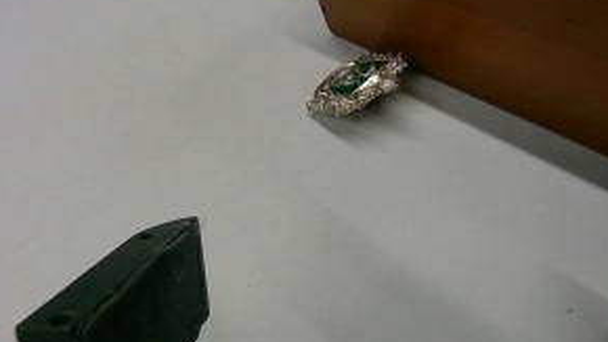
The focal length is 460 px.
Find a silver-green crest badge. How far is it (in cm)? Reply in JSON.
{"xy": [361, 80], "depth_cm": 15.1}
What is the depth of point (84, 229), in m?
0.158
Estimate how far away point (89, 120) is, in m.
0.190
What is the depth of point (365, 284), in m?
0.126
